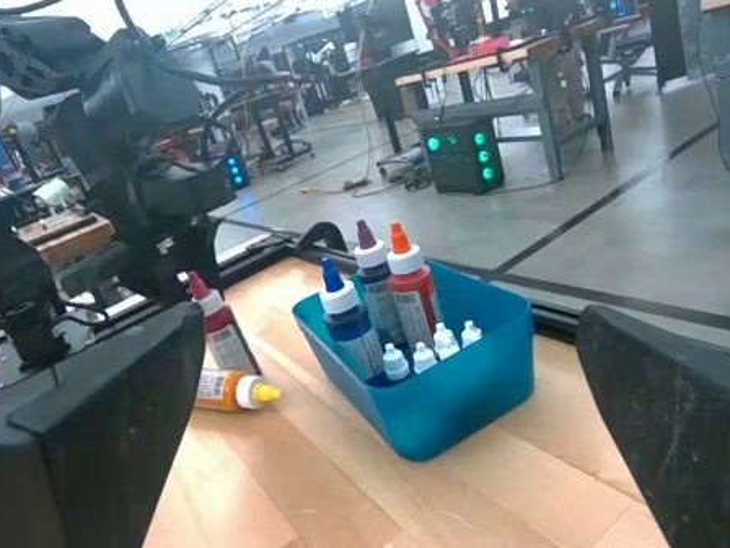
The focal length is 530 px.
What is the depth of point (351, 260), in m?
0.694
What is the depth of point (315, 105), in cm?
437.2
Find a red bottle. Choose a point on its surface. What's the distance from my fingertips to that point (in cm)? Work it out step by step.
Where the fingertips would meet: at (393, 346), depth ≈ 10.9 cm
Red bottle: at (413, 284), depth ≈ 38.4 cm
Forward = object depth - fingertip depth = 38.4 - 10.9 = 27.5 cm
Right of the fingertips ≈ 4.1 cm
Down from the fingertips ≈ 0.2 cm
Straight-line distance = √(forward² + right² + down²) = √(27.5² + 4.1² + 0.2²) = 27.8 cm
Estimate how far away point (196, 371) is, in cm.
10.3
